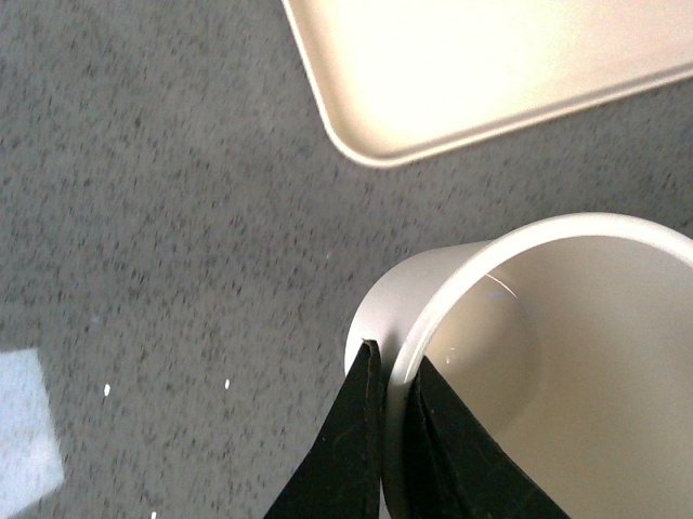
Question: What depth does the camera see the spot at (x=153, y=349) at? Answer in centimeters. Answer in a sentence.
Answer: The z-distance from the camera to the spot at (x=153, y=349) is 22.1 cm.

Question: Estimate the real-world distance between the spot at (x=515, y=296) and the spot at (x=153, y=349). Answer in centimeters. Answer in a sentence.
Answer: As the crow flies, the spot at (x=515, y=296) to the spot at (x=153, y=349) is 17.7 cm.

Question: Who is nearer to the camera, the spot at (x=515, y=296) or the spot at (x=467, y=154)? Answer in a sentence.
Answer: Of the two, the spot at (x=515, y=296) and the spot at (x=467, y=154), the one nearest the camera is the spot at (x=515, y=296).

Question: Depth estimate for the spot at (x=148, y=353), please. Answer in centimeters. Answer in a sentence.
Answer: The spot at (x=148, y=353) has a depth from the camera of 22.0 cm.

